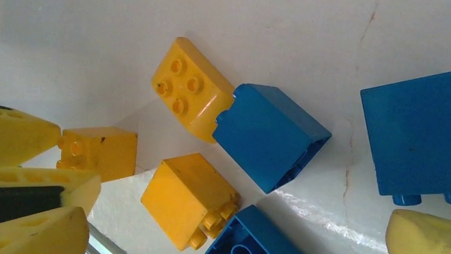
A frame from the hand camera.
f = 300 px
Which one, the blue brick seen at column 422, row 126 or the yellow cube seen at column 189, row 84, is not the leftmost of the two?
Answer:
the blue brick
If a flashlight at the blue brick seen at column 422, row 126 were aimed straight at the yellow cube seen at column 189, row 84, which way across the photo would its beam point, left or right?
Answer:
left
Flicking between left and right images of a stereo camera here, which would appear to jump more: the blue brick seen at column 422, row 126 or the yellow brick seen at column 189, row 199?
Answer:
the blue brick
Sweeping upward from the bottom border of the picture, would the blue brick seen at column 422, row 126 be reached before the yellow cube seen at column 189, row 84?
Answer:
yes
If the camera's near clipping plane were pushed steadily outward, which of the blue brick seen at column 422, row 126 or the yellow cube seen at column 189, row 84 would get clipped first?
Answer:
the blue brick
